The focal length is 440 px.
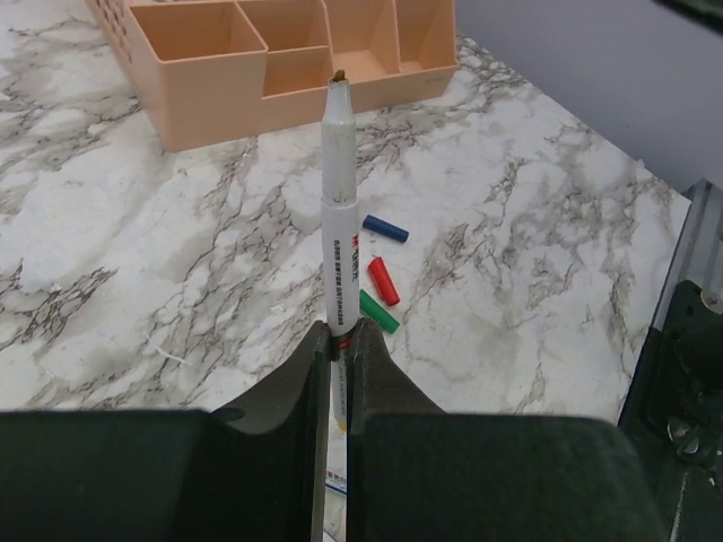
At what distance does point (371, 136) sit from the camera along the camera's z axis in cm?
45.5

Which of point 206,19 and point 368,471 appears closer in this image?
point 368,471

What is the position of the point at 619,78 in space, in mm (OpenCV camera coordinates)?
(331, -258, 570)

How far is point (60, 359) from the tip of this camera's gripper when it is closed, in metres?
0.224

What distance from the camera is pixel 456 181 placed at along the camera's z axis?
46.1 centimetres

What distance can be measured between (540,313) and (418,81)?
275mm

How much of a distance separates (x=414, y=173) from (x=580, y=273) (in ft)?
0.648

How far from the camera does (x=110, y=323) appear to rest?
29.2 centimetres

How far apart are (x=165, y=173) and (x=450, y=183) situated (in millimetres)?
268

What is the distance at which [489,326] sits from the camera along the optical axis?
38.3 centimetres

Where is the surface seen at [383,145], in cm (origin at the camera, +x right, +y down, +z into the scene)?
(1.8, -13.5, 45.4)

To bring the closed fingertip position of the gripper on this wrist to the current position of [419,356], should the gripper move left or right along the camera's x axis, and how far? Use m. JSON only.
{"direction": "right", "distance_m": 0.050}

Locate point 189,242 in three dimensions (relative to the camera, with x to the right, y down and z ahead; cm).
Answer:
(-13.5, -2.7, 33.8)

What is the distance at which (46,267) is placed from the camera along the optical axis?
29.7cm

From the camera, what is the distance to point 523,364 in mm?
374

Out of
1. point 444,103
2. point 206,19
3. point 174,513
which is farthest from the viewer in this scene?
point 444,103

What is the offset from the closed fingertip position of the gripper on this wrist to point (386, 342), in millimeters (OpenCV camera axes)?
(24, 33, 197)

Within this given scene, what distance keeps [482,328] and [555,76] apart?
429 mm

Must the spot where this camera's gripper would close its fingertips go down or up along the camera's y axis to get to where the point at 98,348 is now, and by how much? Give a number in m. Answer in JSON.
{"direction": "down", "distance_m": 0.028}

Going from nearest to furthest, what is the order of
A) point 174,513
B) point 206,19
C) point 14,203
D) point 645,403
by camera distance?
1. point 174,513
2. point 14,203
3. point 206,19
4. point 645,403

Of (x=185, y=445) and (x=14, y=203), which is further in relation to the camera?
(x=14, y=203)

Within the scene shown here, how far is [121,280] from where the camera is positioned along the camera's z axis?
308mm

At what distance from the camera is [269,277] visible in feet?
1.128

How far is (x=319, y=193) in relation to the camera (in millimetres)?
399

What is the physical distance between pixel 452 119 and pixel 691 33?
0.960ft

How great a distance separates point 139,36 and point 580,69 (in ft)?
1.766

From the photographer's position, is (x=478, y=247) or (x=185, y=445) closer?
(x=185, y=445)
